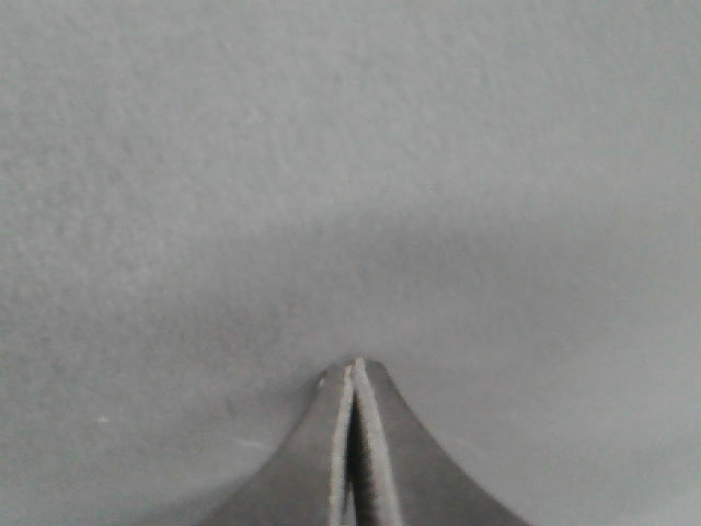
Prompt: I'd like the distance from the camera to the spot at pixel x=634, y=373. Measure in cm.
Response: About 13.5 centimeters.

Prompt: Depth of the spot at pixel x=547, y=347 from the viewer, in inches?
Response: About 5.0 inches.

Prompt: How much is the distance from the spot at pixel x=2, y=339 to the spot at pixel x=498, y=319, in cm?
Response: About 9.8 centimeters.

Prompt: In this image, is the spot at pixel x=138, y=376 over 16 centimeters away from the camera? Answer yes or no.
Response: No.

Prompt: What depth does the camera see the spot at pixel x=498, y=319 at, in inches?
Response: About 4.8 inches.

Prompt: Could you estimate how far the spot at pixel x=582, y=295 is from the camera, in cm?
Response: About 12.5 centimeters.

